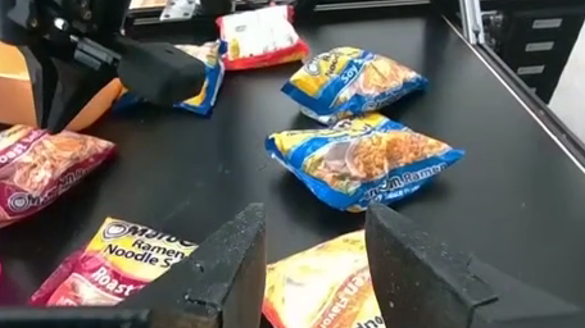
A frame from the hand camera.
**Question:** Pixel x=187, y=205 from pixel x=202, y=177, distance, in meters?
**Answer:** About 0.036 m.

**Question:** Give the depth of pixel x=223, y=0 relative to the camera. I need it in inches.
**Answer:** Looks like 24.7 in.

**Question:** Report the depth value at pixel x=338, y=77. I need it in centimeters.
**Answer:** Its depth is about 44.9 cm.

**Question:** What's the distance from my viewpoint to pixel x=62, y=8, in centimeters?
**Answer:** Pixel x=62, y=8 sits about 23.0 cm away.

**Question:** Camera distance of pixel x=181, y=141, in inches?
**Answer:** Looks like 16.9 in.

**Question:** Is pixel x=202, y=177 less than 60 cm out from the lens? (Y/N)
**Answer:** Y

